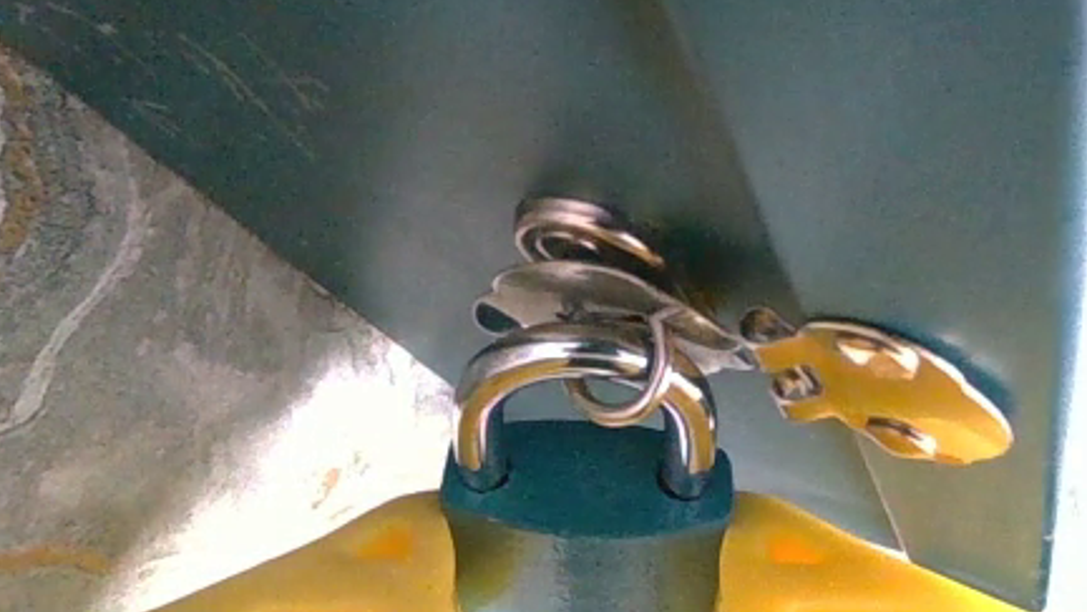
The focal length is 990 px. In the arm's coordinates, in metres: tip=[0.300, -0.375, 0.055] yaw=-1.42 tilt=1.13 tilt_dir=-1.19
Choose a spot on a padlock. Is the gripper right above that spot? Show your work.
Padlock: at (590, 527)
Going straight down, the gripper lands at: (278, 464)
Gap right in the picture ≈ -0.008 m (as if seen from straight overhead; perspective puts the point's pixel right of the landing spot)
Gap up in the picture ≈ 0.009 m (as if seen from straight overhead; perspective puts the point's pixel below the landing spot)
Picture right, in the arm's axes = (cos(yaw), sin(yaw)) = (cos(-1.42), sin(-1.42)) = (0.150, -0.989)
Picture up, in the arm's axes = (-sin(yaw), cos(yaw)) = (0.989, 0.150)
Move = gap right * picture right + gap up * picture up = -0.008 * (0.150, -0.989) + 0.009 * (0.989, 0.150) = (0.008, 0.009) m
Target = tip + move = (0.300, -0.375) + (0.008, 0.009) = (0.308, -0.366) m
Distance to move = sqrt(0.008^2 + 0.009^2) = 0.012 m
Lined up (within 0.02 m)? 0.012 < 0.02, so yes
